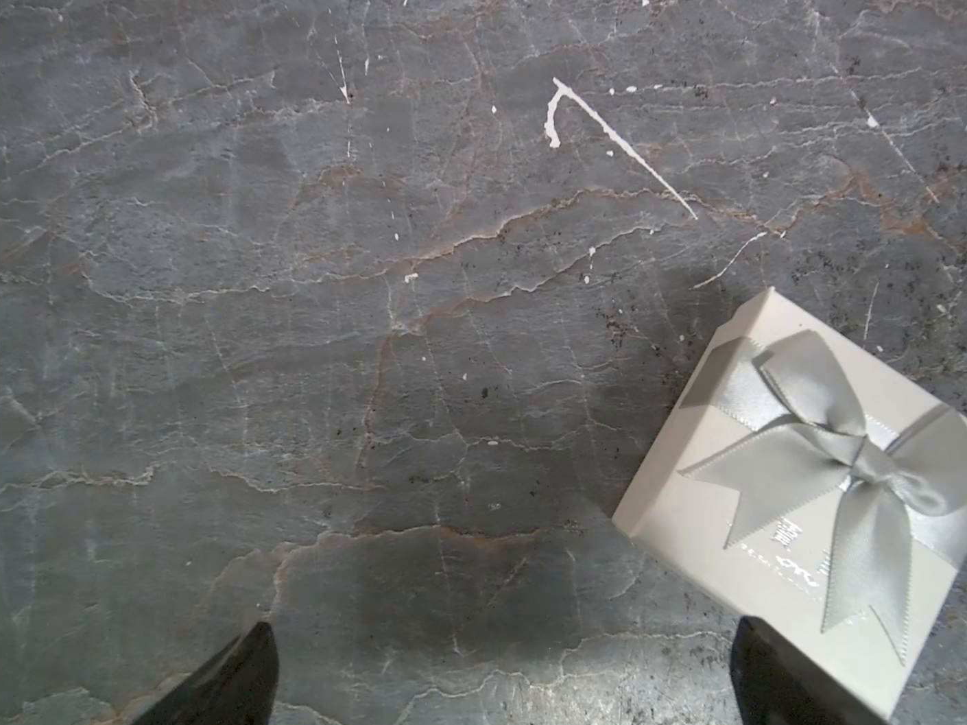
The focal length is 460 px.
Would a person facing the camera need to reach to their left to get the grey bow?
yes

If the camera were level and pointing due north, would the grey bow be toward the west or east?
east

